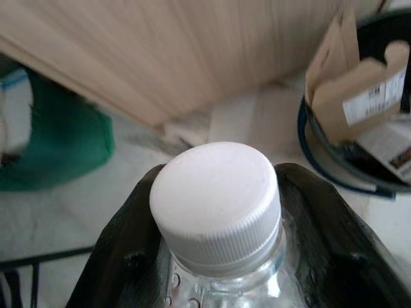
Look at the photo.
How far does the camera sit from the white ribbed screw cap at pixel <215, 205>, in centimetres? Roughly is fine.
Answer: Relative to the camera, the white ribbed screw cap at pixel <215, 205> sits at a depth of 6 centimetres.
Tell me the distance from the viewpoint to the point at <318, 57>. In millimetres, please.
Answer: The point at <318, 57> has a depth from the camera of 371 millimetres.
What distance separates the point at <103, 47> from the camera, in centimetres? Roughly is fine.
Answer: The distance from the camera to the point at <103, 47> is 39 centimetres.
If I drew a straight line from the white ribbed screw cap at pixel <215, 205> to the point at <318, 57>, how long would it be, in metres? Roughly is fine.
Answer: The real-world distance between the white ribbed screw cap at pixel <215, 205> and the point at <318, 57> is approximately 0.38 metres.
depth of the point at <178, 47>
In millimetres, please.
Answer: The point at <178, 47> lies at roughly 445 millimetres from the camera.
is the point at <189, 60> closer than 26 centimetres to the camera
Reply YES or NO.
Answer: NO
